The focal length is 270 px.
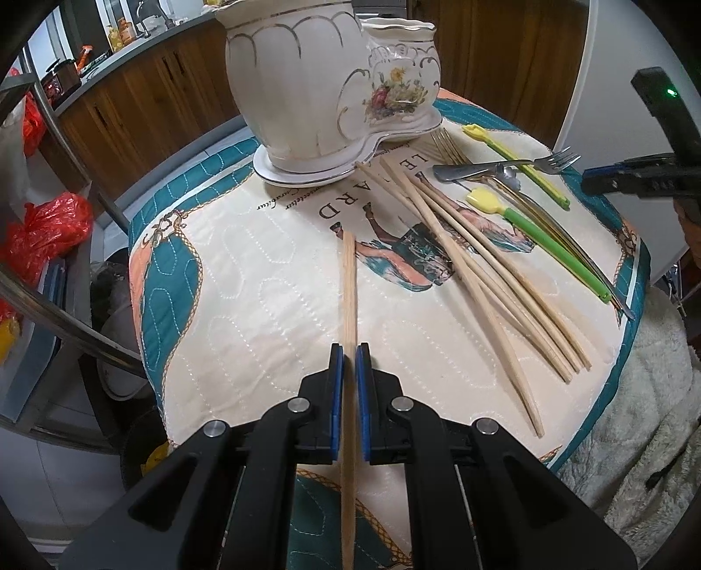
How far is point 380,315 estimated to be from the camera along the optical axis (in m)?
0.143

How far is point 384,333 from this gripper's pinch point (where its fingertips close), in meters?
0.023

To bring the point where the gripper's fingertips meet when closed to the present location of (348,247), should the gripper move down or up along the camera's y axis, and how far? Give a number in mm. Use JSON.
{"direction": "up", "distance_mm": 60}

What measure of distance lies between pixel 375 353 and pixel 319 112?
0.138 metres

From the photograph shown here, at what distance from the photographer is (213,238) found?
18.2cm

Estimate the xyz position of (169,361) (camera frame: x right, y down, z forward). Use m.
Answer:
(-0.109, 0.046, 0.135)

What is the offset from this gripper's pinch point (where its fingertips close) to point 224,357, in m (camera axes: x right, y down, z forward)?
(-0.068, 0.004, 0.005)

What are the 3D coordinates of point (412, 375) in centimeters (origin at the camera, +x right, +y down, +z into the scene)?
(3.2, 4.3, 12.5)

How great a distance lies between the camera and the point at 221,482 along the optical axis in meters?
0.052

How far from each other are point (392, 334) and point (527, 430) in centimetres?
9.3

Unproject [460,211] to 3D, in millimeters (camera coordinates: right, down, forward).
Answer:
(81, -54, 176)

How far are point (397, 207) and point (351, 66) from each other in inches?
3.97

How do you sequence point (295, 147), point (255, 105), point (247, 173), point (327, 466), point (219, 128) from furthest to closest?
point (219, 128)
point (247, 173)
point (295, 147)
point (255, 105)
point (327, 466)

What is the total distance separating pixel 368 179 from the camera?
0.650ft

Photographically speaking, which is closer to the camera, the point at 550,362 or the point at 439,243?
the point at 550,362

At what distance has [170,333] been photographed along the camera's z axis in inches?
5.76

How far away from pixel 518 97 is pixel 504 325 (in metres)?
0.545

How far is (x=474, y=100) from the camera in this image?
0.461 m

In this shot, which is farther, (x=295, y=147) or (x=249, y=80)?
(x=295, y=147)

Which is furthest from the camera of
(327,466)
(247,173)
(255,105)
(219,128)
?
(219,128)

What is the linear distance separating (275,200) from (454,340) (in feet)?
0.526

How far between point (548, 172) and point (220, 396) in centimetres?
32.6

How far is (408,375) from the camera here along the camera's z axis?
12.5 cm

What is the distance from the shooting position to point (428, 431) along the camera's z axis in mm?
66

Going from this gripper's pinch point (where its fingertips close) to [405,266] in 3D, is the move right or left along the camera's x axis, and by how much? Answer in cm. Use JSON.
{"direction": "right", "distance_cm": 3.5}

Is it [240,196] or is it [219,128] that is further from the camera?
[219,128]

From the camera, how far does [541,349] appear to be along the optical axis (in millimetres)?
121
